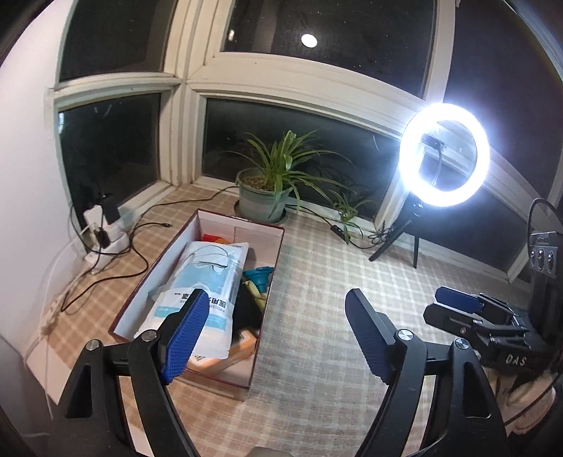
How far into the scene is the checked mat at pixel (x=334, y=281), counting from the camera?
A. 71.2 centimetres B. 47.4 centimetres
B.
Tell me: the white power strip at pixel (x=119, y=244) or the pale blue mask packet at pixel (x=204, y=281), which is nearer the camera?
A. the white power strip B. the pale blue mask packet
B.
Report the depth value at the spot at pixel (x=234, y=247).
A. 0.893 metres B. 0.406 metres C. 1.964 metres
B.
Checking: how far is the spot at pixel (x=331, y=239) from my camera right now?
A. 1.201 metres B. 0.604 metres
B.
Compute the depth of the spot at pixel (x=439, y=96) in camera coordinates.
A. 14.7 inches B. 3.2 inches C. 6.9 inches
A.
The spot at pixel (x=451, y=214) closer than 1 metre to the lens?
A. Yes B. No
A.
